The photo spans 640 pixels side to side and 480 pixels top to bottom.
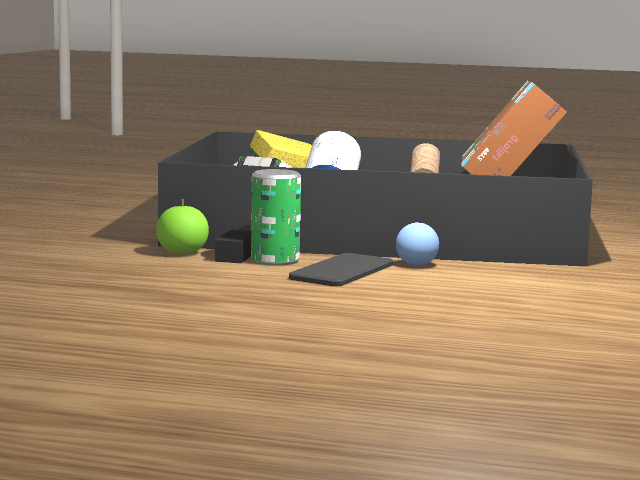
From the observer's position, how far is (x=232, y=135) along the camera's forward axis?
2174 millimetres

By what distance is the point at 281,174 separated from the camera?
5.554ft

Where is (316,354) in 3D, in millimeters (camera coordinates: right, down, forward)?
(-4, 117, 1302)

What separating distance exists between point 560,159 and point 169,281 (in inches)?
31.46

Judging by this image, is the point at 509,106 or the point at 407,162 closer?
the point at 509,106

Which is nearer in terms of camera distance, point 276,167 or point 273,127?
point 276,167

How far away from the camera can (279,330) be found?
138.9 cm

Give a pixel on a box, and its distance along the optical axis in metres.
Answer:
(513, 133), 1.864 metres

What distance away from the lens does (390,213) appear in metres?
1.76

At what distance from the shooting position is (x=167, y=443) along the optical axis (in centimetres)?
104.2

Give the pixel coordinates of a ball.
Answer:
(417, 244)

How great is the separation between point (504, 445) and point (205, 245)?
83.1 centimetres

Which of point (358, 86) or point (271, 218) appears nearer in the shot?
point (271, 218)

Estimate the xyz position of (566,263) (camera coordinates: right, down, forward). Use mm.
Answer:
(338, 32, 1748)

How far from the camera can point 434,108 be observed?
3.98m

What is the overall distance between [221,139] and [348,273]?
61.8 centimetres

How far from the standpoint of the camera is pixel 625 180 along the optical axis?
100.43 inches

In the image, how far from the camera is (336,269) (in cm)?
165.6

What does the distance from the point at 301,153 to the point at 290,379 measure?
0.78 meters
